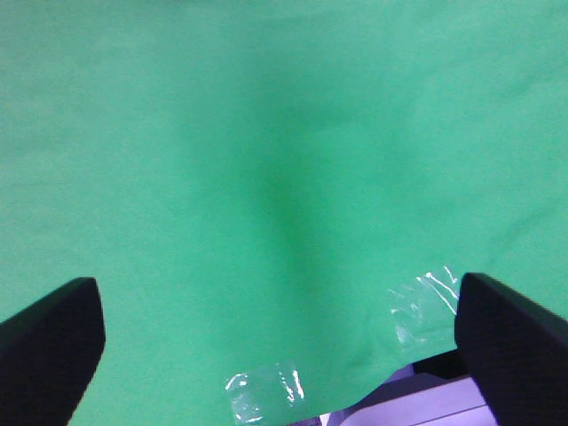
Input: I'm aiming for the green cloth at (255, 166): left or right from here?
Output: Left for the green cloth at (255, 166).
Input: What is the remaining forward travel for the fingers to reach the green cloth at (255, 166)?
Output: The green cloth at (255, 166): 22.4 cm.
